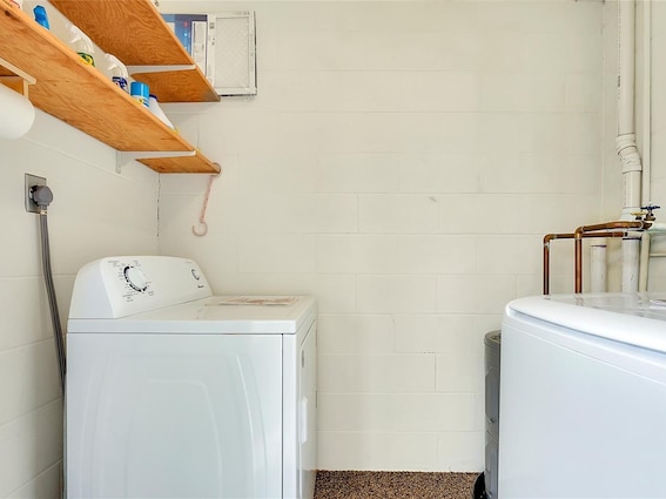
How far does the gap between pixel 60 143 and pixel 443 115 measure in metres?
1.48

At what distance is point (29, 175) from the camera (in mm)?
1030

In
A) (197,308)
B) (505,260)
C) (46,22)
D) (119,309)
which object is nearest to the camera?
(46,22)

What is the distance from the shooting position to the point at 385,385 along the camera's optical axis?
1701mm

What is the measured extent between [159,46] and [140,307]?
91 cm

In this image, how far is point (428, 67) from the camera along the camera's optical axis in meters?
1.70

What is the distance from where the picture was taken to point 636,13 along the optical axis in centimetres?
155

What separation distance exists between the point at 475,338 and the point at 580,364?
1058mm

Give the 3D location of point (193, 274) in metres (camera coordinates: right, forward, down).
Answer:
(-0.57, 1.53, 0.10)

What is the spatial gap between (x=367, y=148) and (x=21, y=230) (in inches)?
50.5

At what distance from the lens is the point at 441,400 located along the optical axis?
5.57ft

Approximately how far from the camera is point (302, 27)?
1.71 m

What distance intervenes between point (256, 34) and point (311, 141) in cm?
55

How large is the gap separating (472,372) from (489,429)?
28 centimetres

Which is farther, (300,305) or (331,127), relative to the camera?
(331,127)

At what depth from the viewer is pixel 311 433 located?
1371mm

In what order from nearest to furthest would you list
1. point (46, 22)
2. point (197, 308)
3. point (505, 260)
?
point (46, 22)
point (197, 308)
point (505, 260)

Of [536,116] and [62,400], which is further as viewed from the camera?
[536,116]

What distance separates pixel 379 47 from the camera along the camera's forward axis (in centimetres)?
171

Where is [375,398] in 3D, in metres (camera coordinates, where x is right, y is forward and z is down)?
(0.20, 1.70, 0.69)

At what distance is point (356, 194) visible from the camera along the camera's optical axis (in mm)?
1708

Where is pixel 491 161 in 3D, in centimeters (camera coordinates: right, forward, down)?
(73, 170, -41)

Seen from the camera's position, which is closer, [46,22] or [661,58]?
[46,22]
